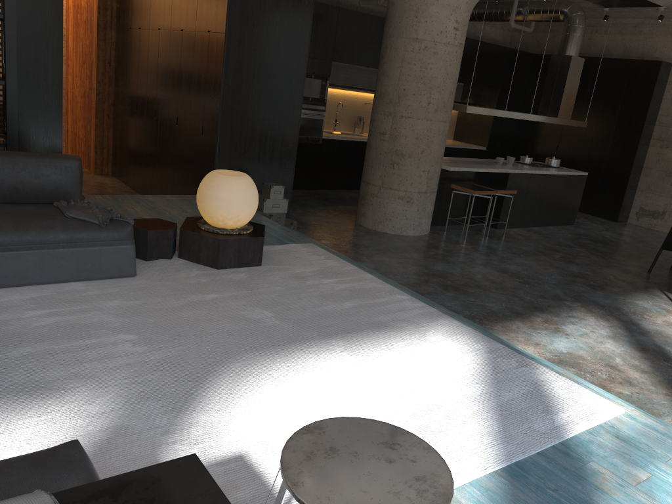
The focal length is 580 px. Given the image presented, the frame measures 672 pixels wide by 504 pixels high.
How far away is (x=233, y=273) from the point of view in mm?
4164

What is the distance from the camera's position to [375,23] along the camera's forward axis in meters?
9.90

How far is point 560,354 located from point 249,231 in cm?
270

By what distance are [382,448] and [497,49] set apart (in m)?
11.7

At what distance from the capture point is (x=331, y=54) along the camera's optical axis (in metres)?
9.58

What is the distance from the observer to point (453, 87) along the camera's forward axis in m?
7.60

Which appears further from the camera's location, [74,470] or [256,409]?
[256,409]

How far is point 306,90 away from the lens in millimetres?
9525

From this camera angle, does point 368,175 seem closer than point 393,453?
No

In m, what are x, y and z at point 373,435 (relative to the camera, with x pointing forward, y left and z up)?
(1.64, -0.11, -0.52)

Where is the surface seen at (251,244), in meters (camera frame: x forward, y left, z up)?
(4.29, 0.62, 0.06)

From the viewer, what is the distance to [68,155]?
3.98 metres

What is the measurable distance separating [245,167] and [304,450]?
16.7 ft

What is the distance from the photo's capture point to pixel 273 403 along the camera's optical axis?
260 centimetres

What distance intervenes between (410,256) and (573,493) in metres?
4.72

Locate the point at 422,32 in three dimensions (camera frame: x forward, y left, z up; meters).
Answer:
(7.20, -1.07, 2.72)

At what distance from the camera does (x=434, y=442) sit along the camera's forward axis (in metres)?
2.48

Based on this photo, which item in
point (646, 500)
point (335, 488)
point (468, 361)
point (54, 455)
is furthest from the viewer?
point (468, 361)

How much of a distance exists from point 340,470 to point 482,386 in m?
1.74

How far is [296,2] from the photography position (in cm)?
611

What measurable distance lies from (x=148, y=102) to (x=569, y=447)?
6.71 meters

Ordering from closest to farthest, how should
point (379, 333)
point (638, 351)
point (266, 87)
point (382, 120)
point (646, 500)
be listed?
point (646, 500), point (379, 333), point (638, 351), point (266, 87), point (382, 120)

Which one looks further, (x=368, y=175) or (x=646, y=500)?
(x=368, y=175)
